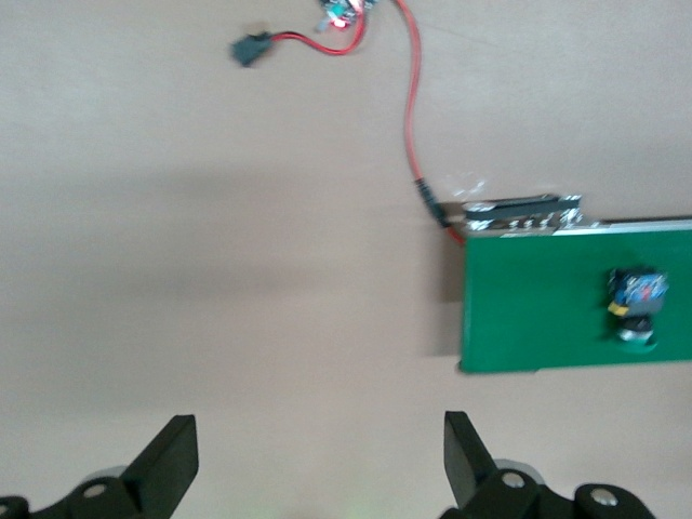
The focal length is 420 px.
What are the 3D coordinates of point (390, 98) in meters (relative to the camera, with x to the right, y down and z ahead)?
(0.041, -0.162, 0.410)

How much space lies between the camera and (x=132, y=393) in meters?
0.519

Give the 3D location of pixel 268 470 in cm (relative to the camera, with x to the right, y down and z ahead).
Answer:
(-11.0, 28.2, 56.8)

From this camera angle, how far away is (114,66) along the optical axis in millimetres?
394

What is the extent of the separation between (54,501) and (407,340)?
53.7cm

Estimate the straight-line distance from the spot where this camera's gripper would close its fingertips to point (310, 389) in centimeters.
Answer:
37.4

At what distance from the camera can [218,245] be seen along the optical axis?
0.457 meters

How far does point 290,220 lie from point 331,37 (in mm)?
181

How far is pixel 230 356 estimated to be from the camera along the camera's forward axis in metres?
0.504

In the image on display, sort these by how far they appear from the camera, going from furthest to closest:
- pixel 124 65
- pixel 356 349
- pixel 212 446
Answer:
1. pixel 212 446
2. pixel 356 349
3. pixel 124 65

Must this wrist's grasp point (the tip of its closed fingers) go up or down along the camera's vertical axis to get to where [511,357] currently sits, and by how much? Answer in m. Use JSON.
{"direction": "down", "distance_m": 0.034}

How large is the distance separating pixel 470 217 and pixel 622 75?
0.212 m

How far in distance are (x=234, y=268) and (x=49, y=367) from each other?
26.7 centimetres

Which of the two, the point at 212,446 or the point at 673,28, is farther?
the point at 212,446

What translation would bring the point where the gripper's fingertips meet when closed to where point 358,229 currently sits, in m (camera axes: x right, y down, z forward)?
(0.020, -0.100, 0.290)

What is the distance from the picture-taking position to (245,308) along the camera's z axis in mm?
483

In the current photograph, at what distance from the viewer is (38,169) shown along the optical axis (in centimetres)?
42.4

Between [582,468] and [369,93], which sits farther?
[582,468]

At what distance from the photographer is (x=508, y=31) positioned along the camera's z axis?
391 millimetres

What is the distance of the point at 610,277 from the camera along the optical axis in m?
0.405

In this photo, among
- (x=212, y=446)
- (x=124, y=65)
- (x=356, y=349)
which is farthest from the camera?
(x=212, y=446)

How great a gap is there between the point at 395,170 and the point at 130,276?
1.031 ft

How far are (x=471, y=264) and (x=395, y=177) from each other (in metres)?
0.119

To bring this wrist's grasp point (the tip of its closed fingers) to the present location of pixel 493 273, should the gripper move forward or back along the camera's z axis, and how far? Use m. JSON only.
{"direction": "forward", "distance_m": 0.238}

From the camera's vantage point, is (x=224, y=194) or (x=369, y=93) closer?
(x=369, y=93)

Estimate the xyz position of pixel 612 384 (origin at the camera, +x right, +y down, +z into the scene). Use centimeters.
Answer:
(33.8, 15.4, 53.3)

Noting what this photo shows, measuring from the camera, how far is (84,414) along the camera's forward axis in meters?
0.528
